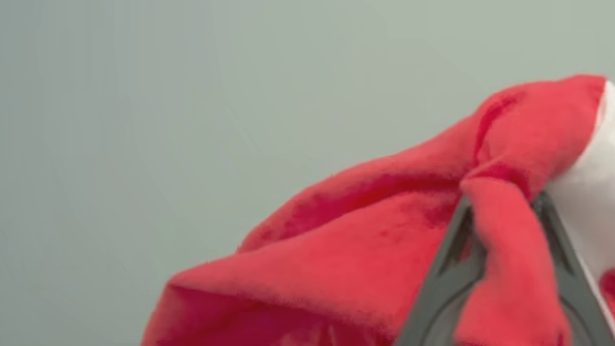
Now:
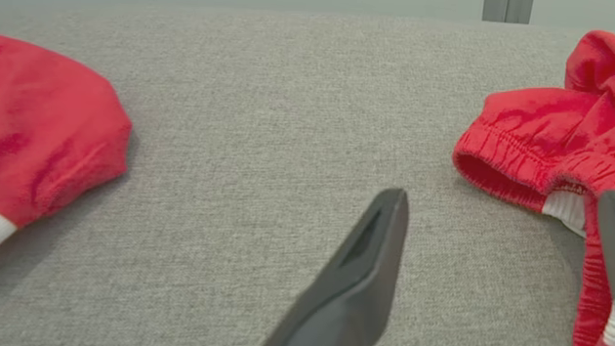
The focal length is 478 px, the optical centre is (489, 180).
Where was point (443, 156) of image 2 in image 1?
out of view
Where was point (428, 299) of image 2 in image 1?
out of view
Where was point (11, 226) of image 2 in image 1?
out of view
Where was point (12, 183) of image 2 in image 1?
out of view
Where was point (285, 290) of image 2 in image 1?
out of view
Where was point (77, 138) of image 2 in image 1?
out of view
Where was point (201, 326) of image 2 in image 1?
out of view
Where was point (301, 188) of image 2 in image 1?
out of view
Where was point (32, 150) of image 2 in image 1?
out of view
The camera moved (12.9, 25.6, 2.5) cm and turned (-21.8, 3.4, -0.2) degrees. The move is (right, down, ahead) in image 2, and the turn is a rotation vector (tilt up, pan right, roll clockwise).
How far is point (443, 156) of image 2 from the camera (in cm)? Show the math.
Same point in image 1: out of view, so can't triangulate
Depth ≈ 24.7 cm
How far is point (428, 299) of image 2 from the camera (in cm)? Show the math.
Same point in image 1: out of view, so can't triangulate
Depth ≈ 18.5 cm
